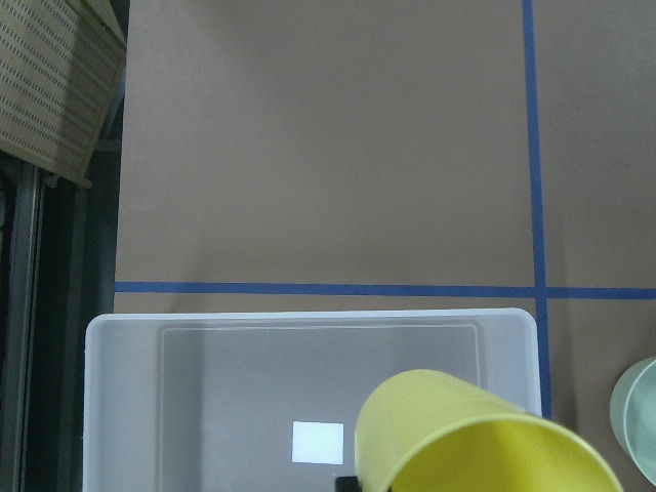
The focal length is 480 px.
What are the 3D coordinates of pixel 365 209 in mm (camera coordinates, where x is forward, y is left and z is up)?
(449, -35, 37)

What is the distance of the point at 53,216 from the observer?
132.8 centimetres

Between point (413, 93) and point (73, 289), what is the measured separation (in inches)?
46.21

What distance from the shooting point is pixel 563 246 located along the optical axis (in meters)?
0.436

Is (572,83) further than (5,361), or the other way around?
(5,361)

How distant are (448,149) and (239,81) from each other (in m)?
0.214

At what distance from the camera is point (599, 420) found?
0.418 m

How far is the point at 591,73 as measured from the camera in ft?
1.486

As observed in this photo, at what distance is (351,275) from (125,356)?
0.219 m

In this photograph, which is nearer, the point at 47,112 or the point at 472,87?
the point at 472,87

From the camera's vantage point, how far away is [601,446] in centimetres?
41.5

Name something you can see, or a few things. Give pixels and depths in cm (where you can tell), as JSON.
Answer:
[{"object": "frosted white box", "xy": [309, 323]}, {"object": "yellow cup", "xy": [472, 441], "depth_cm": 21.2}]

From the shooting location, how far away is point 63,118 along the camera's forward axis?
1159 millimetres

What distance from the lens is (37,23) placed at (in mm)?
1006

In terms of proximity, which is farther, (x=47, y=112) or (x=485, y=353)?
(x=47, y=112)

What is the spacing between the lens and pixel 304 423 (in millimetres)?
428

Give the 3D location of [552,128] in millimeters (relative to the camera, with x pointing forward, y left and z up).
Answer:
(449, -211, 113)

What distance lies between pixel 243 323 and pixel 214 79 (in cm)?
24.1
